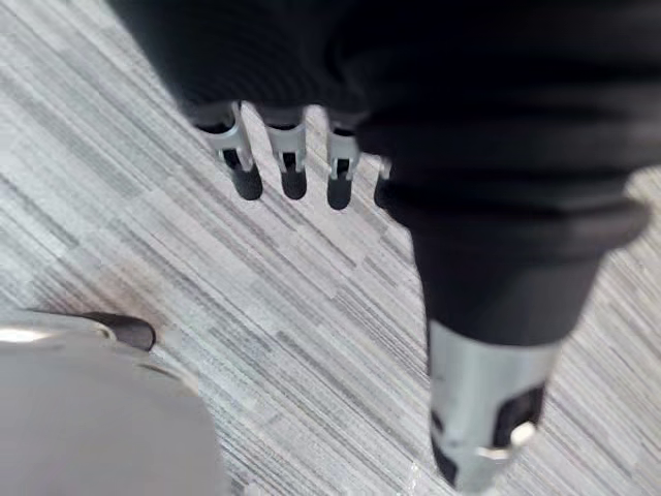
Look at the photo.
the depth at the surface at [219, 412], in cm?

50.7 centimetres.

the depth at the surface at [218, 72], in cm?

7.6 centimetres.

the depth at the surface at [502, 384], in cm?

5.1 centimetres.

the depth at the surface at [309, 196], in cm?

60.5 centimetres.

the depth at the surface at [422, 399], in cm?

60.3 centimetres.

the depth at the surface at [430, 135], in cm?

5.2 centimetres.

